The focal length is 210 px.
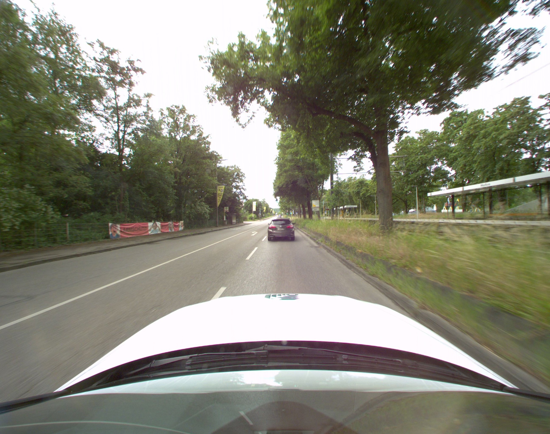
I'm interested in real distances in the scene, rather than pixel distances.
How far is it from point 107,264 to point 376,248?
28.6 feet

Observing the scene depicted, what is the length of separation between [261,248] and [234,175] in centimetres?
3693

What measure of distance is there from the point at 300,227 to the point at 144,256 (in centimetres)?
1825

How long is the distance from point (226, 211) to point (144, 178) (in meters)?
22.0

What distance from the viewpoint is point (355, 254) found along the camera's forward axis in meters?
6.47

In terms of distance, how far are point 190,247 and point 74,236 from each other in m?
6.84

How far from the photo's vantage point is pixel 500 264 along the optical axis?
9.00ft

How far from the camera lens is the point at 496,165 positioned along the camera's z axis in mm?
17289

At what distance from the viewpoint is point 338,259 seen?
281 inches

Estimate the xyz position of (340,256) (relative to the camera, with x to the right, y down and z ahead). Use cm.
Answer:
(214, 139, 712)

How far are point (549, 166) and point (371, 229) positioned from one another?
17148mm

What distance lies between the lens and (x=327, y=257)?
7651mm

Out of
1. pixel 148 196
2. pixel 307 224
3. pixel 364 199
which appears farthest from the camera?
pixel 364 199

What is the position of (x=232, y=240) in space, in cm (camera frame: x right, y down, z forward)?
(-298, 161, 1338)

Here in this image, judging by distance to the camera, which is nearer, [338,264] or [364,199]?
[338,264]

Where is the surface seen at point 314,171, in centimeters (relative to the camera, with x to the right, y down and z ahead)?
(410, -498, 2363)

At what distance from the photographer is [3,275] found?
5902 mm

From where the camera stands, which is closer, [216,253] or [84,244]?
[216,253]

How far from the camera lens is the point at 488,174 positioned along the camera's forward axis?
18.2 metres

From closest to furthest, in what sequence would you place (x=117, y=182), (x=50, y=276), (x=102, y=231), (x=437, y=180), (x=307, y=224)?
(x=50, y=276), (x=102, y=231), (x=117, y=182), (x=307, y=224), (x=437, y=180)

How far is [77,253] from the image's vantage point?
8582 mm

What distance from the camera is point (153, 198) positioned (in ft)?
56.8
